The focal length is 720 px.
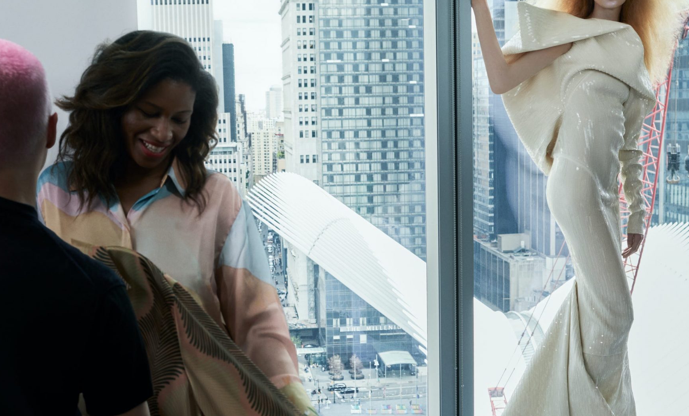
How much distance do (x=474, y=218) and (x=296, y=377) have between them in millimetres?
1174

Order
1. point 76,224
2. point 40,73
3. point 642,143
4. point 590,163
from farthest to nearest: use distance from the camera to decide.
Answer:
point 642,143 → point 590,163 → point 76,224 → point 40,73

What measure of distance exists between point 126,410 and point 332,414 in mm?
1613

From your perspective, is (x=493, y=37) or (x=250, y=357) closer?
(x=250, y=357)

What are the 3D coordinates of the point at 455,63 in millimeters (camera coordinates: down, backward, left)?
(-492, -2478, -378)

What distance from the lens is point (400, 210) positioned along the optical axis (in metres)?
2.56

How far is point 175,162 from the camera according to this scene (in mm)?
1646

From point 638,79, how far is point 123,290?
1858 mm

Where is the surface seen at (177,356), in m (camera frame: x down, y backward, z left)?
(0.29, -1.38, 0.32)

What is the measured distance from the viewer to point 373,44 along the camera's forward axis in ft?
8.19

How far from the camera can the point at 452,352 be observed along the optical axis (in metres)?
2.56

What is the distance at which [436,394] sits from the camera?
260cm

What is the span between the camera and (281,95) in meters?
2.46

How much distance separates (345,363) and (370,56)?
1.08 m

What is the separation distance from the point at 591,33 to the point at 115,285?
1832 mm

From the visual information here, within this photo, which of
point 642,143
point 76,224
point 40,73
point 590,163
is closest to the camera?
point 40,73

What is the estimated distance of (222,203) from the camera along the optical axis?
1.68 metres

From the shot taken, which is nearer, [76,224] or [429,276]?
[76,224]

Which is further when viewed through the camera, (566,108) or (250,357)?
(566,108)

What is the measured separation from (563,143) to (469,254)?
51 cm

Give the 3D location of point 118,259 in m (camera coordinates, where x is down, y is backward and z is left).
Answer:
(0.10, -1.39, 0.43)

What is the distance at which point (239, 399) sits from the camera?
1.39 meters

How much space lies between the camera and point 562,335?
94.3 inches
